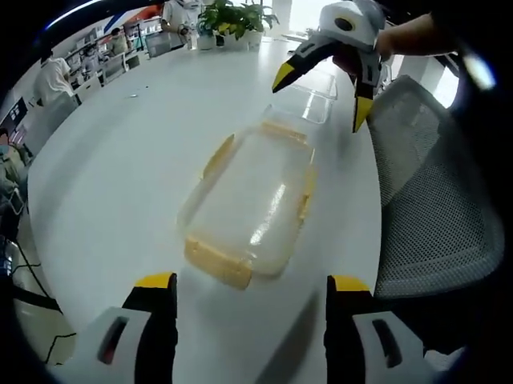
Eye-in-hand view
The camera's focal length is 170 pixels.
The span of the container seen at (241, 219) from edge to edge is 0.12 meters.
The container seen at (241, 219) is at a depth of 0.16 meters.
